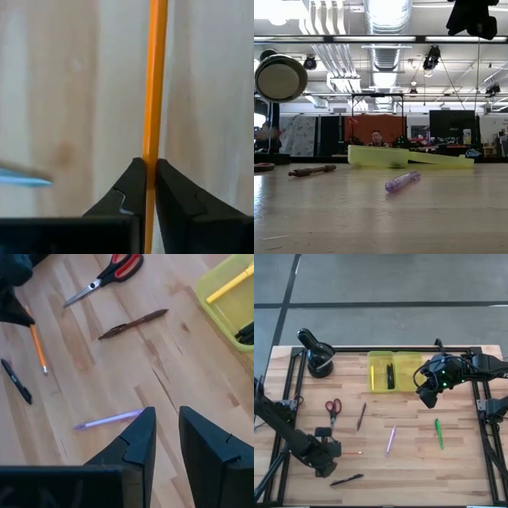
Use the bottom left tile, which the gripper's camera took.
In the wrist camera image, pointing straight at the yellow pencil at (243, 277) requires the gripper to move up.
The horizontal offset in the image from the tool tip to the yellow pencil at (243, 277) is 137 mm right.
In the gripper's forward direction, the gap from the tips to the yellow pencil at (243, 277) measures 301 mm.
